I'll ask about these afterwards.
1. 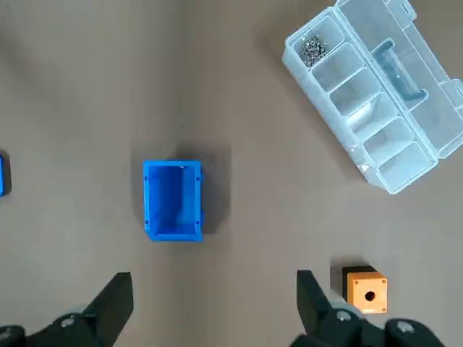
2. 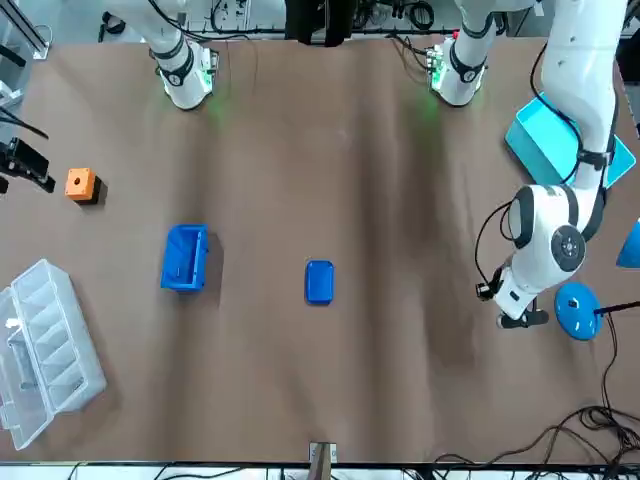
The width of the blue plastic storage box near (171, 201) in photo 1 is 11.5 centimetres.
